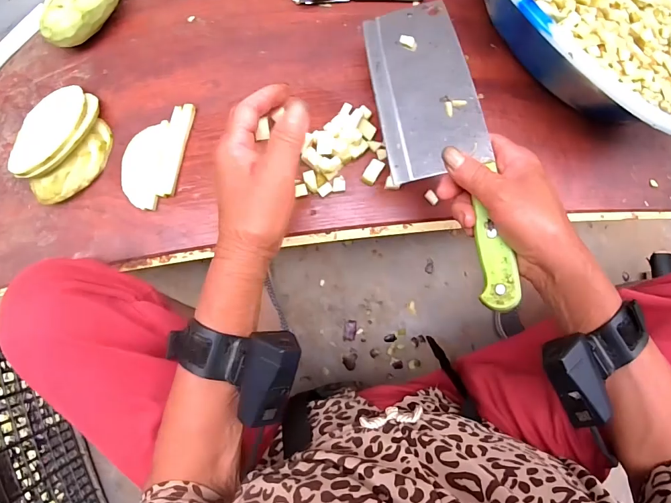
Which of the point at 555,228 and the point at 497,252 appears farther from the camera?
the point at 497,252

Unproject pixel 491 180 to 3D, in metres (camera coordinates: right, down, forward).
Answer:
(0.107, -0.052, 0.271)

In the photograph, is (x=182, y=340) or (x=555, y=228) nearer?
(x=555, y=228)

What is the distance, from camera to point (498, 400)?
13.87 inches

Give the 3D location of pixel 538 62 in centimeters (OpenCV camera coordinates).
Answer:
(21.0, -20.5, 36.3)

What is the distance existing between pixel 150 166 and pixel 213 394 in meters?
0.242

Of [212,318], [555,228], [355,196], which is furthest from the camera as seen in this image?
[355,196]

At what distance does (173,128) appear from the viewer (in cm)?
38.8

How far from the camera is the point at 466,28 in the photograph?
419 mm

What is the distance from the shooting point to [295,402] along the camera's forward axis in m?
0.415

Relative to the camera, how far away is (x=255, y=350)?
0.861ft

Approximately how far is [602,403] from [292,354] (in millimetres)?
220

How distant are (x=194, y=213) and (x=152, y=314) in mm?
111

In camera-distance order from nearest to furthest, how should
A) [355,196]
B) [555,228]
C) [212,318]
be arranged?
[555,228] < [212,318] < [355,196]

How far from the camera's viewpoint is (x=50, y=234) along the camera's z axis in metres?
0.390

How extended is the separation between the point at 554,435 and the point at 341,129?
343 mm

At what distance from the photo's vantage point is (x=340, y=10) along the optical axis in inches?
16.33

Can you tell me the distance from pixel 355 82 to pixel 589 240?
0.561 metres

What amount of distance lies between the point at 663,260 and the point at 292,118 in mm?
451

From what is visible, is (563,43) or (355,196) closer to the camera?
(563,43)

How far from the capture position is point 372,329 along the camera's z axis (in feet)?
2.171

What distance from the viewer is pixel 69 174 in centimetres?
36.8

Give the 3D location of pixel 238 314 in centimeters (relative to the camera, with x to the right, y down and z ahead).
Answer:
(-6.8, 4.3, 28.1)
